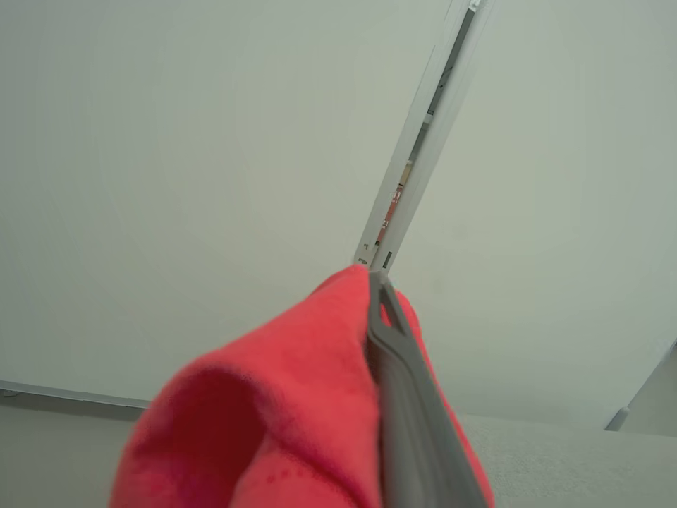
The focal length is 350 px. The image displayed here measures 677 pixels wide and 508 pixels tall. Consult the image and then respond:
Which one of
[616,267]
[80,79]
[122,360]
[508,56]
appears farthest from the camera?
[616,267]

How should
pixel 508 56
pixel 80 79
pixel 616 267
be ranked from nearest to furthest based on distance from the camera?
pixel 80 79 → pixel 508 56 → pixel 616 267

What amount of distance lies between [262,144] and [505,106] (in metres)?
0.43

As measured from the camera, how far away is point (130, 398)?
2.273 ft

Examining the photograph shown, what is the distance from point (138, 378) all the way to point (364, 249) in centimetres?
50.5

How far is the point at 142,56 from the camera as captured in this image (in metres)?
0.49

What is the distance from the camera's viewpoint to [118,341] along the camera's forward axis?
646 millimetres

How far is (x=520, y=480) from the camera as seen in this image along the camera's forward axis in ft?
1.36

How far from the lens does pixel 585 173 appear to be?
0.68m

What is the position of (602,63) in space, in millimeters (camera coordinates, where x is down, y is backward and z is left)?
(-348, -591, -482)

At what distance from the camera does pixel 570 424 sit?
97.5cm

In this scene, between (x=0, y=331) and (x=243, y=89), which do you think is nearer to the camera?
(x=243, y=89)

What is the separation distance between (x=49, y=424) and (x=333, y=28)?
86.3 centimetres

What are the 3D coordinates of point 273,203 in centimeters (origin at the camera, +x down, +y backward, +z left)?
(-8.8, -60.7, 11.2)

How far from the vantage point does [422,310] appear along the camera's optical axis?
0.74 m

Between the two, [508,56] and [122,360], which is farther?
[122,360]

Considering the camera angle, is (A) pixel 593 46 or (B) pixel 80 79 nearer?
(B) pixel 80 79

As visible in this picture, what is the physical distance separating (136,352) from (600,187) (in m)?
0.99

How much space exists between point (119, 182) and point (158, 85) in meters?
0.16

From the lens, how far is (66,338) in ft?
2.05

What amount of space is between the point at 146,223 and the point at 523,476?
2.175 feet

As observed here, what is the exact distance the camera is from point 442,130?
23.47 inches

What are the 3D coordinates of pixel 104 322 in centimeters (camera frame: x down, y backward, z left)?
(12.3, -62.9, 41.7)
